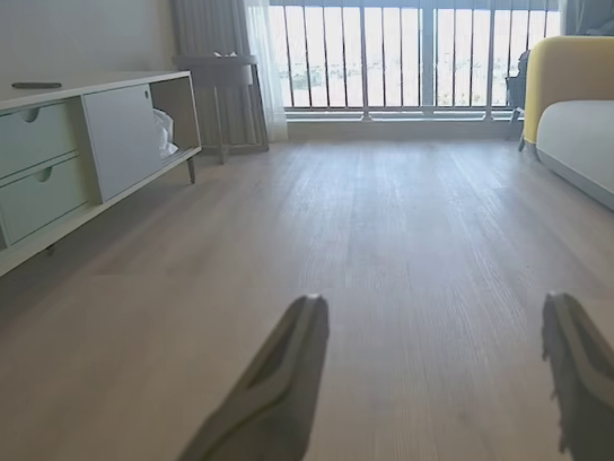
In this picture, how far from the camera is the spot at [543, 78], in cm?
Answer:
267 centimeters or so.
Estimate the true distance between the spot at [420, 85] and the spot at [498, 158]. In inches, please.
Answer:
Approximately 41 inches.
